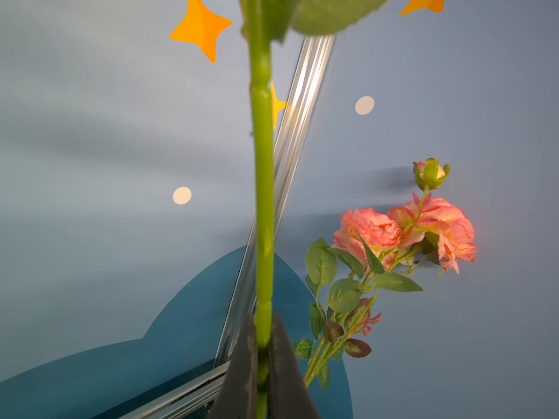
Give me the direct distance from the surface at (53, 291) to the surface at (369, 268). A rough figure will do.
Straight line: 342mm.
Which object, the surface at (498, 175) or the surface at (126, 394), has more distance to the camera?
The surface at (126, 394) lies farther out.
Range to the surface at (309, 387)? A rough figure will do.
389mm, roughly.
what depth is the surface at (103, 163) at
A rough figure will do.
Approximately 237mm.
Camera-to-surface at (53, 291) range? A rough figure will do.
Somewhere near 245mm.
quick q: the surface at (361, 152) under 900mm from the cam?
yes
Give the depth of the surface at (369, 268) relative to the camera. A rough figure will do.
Estimated at 238mm.
